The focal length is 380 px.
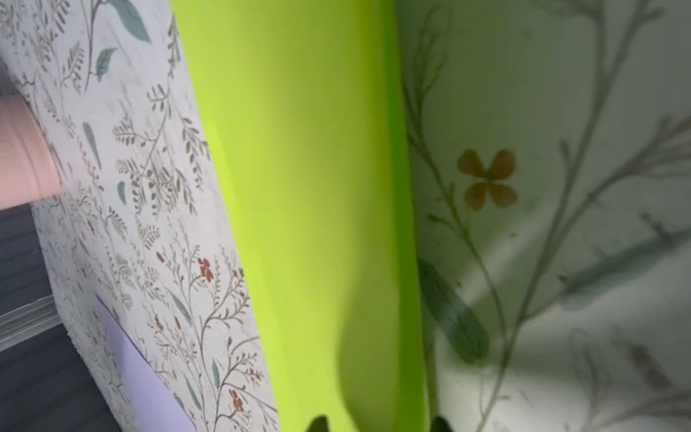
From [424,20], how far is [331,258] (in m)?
0.07

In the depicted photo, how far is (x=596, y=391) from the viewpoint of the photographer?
0.08m

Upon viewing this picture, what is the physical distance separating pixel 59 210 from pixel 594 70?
0.49m

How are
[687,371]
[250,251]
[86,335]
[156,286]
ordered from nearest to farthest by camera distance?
[687,371]
[250,251]
[156,286]
[86,335]

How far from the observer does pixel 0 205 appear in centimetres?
36.8

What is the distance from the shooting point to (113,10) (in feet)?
0.59

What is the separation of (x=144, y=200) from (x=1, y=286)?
0.73 m

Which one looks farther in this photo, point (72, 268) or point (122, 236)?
point (72, 268)

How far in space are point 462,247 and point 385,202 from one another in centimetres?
2.1

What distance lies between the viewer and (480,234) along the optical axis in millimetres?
85

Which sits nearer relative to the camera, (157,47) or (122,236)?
(157,47)

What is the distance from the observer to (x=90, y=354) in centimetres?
66.2

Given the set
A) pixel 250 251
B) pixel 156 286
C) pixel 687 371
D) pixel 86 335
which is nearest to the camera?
pixel 687 371

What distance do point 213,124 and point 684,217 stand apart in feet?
0.47

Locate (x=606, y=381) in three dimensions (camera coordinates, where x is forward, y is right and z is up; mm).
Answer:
(74, 54, -32)

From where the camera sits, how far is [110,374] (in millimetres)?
589

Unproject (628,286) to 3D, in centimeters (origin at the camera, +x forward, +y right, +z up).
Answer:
(6.6, 5.2, -1.2)

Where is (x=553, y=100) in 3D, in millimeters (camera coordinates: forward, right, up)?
(65, 37, 19)

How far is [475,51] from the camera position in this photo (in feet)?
0.24

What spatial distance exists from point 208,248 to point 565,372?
0.16 meters

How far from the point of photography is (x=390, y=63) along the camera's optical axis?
8.4cm

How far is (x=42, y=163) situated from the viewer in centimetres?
36.4

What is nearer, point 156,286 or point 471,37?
point 471,37
